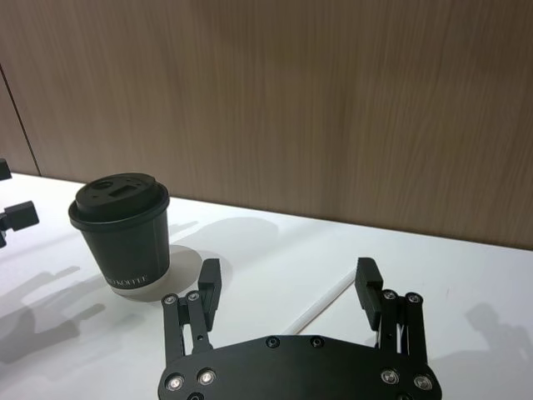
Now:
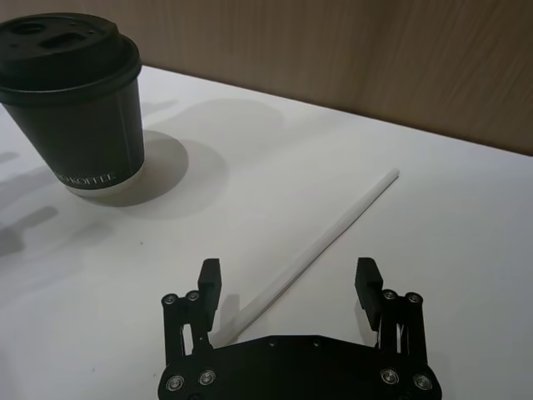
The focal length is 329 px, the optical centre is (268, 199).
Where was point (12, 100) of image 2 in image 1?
[87, 228]
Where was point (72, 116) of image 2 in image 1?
[123, 236]
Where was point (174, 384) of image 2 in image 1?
on the gripper
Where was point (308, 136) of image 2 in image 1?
[297, 241]
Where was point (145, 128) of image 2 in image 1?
[171, 243]
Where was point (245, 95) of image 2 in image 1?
[249, 213]
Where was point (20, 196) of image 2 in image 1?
[79, 297]
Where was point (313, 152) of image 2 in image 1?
[301, 253]
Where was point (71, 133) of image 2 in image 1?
[121, 248]
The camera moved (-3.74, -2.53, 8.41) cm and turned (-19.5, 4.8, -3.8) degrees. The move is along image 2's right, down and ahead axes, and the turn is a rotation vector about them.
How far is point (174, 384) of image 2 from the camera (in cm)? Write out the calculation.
Same point in image 1: it moves with the camera, so can't triangulate
Depth ≈ 10.2 cm
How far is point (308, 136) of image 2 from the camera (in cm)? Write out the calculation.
Same point in image 1: (297, 241)
Lens distortion: small
With the camera's turn undone = (297, 241) rotated by (19.5, -4.8, 3.8) degrees = (270, 129)
Shift in x = 270 − 308 = -38 px
Pixels from centre = 270 − 268 = 2 px
Depth = (focal length × move right − pixels from centre × move ahead) ÷ shift = (329 × (-3.74) − 2 × 8.41) ÷ (-38) = (-1230.46 − 16.82) ÷ (-38) = -1247.28 ÷ (-38) = 32.8 cm
